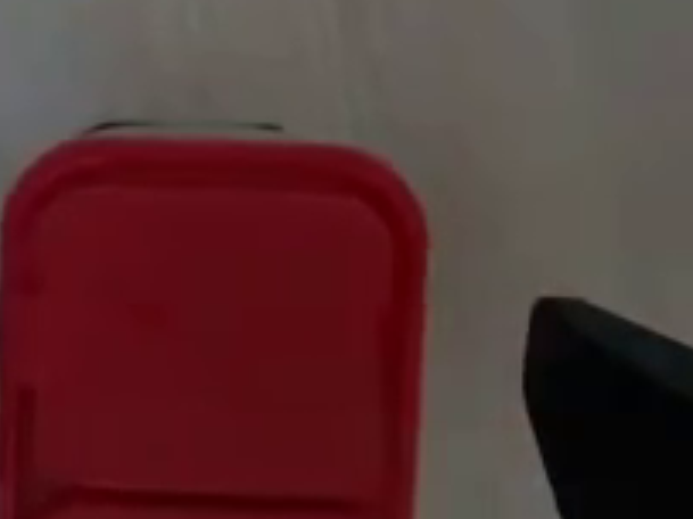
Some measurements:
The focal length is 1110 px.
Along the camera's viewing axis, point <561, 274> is 22.0 centimeters out.
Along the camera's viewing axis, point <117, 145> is 12.4 centimeters out.
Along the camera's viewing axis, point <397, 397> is 13.7 centimeters out.
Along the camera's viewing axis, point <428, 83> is 21.0 centimeters out.
